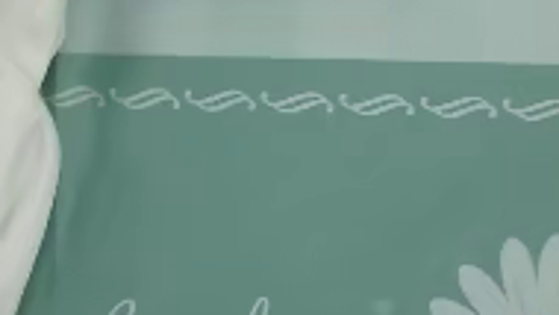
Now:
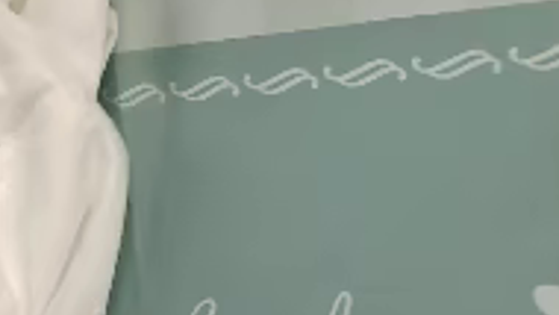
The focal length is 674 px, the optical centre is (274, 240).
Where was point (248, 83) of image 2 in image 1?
[188, 98]
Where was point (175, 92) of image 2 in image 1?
[114, 98]
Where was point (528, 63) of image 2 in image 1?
[435, 111]
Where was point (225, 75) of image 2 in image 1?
[166, 87]
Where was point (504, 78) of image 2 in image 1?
[415, 120]
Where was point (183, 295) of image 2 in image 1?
[103, 295]
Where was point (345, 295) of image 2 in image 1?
[263, 301]
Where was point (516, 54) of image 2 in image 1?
[426, 102]
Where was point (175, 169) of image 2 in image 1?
[107, 171]
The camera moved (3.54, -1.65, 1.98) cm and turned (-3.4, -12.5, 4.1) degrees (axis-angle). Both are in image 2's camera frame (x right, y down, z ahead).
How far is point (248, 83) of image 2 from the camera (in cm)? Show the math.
Same point in image 1: (188, 98)
Lens distortion: small
Corrected for the turn = (188, 98) rotated by (3.4, 12.5, -4.1) degrees = (324, 58)
Parallax in x = 324 − 248 = 76 px
Pixels from centre = 324 − 274 = 50 px
Depth = (focal length × move right − pixels from centre × move ahead) ÷ parallax = (674 × 3.54 − 50 × 1.98) ÷ 76 = (2385.96 − 99) ÷ 76 = 2286.96 ÷ 76 = 30.1 cm
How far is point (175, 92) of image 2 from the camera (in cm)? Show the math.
Same point in image 1: (114, 98)
Lens distortion: small
Corrected for the turn = (114, 98) rotated by (3.4, 12.5, -4.1) degrees = (252, 67)
Parallax in x = 252 − 175 = 77 px
Pixels from centre = 252 − 274 = -22 px
Depth = (focal length × move right − pixels from centre × move ahead) ÷ parallax = (674 × 3.54 − (-22) × 1.98) ÷ 77 = (2385.96 − (-43.56)) ÷ 77 = 2429.52 ÷ 77 = 31.6 cm
